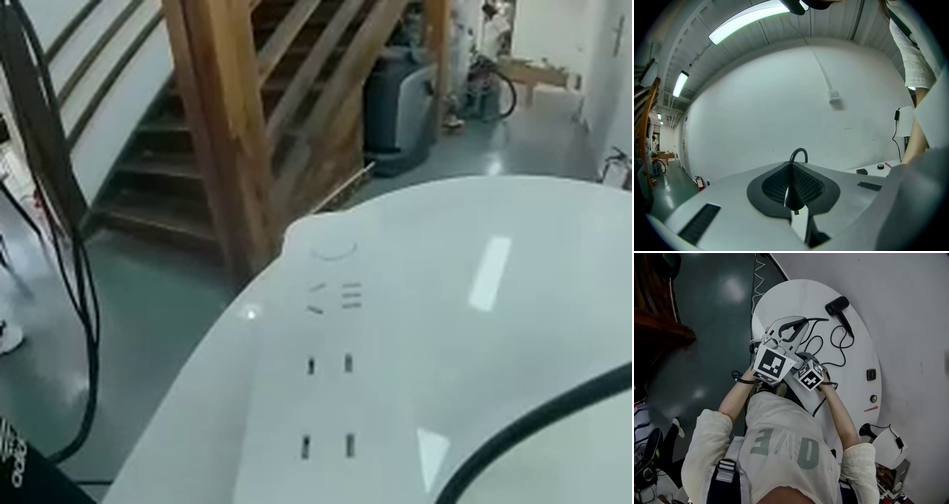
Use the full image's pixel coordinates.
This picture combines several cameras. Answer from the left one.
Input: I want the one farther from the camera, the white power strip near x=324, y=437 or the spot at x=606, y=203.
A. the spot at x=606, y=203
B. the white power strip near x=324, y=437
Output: A
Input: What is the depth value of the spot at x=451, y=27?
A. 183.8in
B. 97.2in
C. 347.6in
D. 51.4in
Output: B
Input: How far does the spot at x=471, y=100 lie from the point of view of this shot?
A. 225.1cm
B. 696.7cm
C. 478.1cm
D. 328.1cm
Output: D
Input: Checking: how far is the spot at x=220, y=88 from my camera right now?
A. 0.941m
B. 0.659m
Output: A
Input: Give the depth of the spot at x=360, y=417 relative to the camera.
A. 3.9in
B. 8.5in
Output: A
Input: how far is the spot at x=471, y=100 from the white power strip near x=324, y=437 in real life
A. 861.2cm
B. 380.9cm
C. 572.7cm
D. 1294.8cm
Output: B
